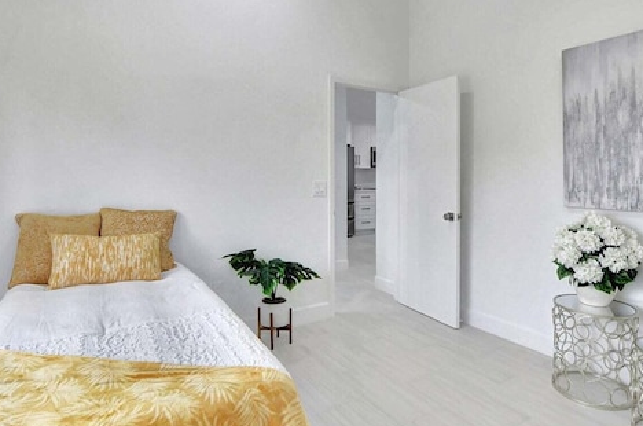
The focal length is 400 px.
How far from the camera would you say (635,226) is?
224 cm

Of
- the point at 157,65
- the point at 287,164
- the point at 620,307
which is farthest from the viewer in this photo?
the point at 287,164

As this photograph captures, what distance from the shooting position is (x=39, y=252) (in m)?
2.31

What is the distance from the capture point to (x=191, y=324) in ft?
5.55

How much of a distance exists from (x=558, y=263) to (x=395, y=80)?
7.15ft

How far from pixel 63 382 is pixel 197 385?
15.1 inches

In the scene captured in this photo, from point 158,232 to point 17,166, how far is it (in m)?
0.85

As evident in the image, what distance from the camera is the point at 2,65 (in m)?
2.33

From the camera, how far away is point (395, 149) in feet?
13.1

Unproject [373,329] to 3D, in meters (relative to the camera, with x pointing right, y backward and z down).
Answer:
(0.42, -3.25, 0.91)

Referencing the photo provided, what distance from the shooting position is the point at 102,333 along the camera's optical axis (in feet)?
5.35

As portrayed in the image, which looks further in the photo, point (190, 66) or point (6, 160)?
point (190, 66)

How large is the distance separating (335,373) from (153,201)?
1626mm

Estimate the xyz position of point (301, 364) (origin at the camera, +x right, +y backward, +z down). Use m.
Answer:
(-0.12, -2.68, 0.97)

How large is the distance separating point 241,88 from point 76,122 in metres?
1.08

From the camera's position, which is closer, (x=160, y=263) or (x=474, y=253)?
(x=160, y=263)

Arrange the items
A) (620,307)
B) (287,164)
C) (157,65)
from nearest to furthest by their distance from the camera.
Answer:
(620,307), (157,65), (287,164)

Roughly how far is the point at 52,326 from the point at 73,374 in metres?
0.50

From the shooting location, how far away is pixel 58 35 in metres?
2.44

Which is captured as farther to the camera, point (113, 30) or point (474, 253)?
point (474, 253)

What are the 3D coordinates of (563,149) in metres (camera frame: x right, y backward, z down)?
(1.57, -2.50, -0.42)

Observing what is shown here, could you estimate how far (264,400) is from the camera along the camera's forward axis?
3.90ft

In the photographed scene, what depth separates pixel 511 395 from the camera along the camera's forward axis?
225 cm
